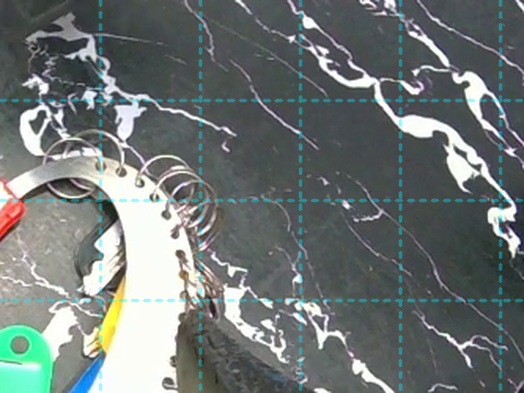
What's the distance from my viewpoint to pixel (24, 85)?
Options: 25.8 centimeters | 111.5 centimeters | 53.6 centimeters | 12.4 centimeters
25.8 centimeters

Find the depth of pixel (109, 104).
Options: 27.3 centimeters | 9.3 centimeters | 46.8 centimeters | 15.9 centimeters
27.3 centimeters

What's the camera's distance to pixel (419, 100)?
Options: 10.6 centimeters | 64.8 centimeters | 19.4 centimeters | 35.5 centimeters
35.5 centimeters

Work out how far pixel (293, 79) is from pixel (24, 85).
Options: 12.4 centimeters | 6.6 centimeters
12.4 centimeters

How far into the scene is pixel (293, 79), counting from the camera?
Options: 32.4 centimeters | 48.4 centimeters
32.4 centimeters

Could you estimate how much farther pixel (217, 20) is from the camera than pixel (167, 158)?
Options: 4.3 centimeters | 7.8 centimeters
4.3 centimeters

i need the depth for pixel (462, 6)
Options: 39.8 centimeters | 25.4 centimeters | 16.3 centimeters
39.8 centimeters

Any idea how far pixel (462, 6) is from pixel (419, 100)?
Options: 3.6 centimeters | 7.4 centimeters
7.4 centimeters

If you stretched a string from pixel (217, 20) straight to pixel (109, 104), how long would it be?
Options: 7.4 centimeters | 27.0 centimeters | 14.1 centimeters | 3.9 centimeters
7.4 centimeters

